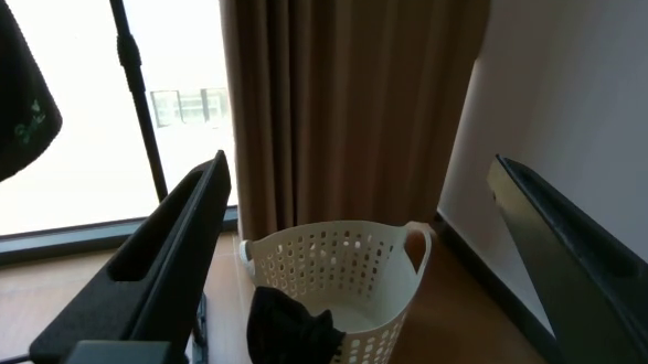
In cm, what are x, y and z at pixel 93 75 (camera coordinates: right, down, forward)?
(-69.9, -32.4, 109.6)

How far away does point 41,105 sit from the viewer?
2.305 ft

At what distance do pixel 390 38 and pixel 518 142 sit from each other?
481 millimetres

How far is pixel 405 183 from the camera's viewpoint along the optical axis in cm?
132.6

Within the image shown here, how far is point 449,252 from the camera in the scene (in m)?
1.304

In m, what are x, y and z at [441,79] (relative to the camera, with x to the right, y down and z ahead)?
(0.396, -0.345, 1.196)

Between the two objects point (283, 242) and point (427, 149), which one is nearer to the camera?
point (283, 242)

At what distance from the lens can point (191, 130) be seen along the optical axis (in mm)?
1245

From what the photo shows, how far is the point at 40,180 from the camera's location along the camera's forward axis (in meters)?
1.217

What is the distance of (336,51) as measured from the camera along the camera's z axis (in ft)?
3.211

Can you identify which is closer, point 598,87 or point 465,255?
point 598,87

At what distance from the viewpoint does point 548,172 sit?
3.011ft

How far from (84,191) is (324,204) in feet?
2.786

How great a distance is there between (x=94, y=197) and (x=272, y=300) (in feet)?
3.078

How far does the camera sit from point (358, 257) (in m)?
1.026

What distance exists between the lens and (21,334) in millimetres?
987

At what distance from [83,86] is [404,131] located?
103.0cm

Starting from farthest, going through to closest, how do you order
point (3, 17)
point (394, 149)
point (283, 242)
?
point (394, 149) > point (283, 242) > point (3, 17)

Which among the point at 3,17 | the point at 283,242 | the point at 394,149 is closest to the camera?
the point at 3,17

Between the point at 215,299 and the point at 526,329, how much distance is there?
0.923 m

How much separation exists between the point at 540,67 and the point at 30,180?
63.39 inches

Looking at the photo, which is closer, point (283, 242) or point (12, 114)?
point (12, 114)

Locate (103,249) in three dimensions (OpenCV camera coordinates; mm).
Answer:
(-784, 241, 1282)
